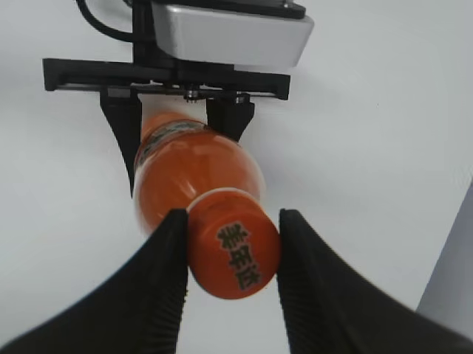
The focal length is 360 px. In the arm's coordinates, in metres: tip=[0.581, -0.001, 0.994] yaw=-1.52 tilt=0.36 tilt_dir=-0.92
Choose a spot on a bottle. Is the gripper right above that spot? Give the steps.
Bottle: at (193, 173)
Spot straight below the gripper: (234, 239)
Gap right in the picture ≈ -0.008 m
Gap up in the picture ≈ 0.016 m
Picture right, in the arm's axes = (cos(yaw), sin(yaw)) = (cos(-1.52), sin(-1.52)) = (0.051, -0.999)
Picture up, in the arm's axes = (-sin(yaw), cos(yaw)) = (0.999, 0.051)
Move = gap right * picture right + gap up * picture up = -0.008 * (0.051, -0.999) + 0.016 * (0.999, 0.051) = (0.016, 0.009) m
Target = tip + move = (0.581, -0.001) + (0.016, 0.009) = (0.597, 0.008) m
Distance to move = sqrt(0.016^2 + 0.009^2) = 0.018 m
Lined up (within 0.02 m)? 0.018 < 0.02, so yes
